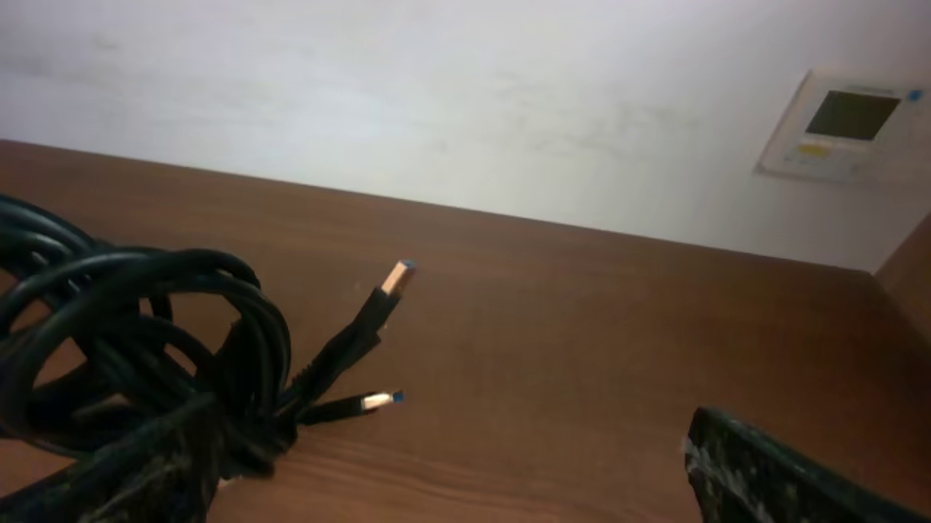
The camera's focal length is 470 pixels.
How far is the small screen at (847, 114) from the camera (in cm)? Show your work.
Actual size ≈ 8.0 cm
Edges: (818, 110), (887, 120)
Size in pixels = √((887 − 818)² + (120 − 110)²) = 70 px
Distance from the camera = focal length × actual size / size in pixels = 470 × 8.0 / 70 = 53.7 cm
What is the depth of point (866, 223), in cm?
64.4
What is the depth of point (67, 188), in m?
0.650
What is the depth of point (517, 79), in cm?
57.9
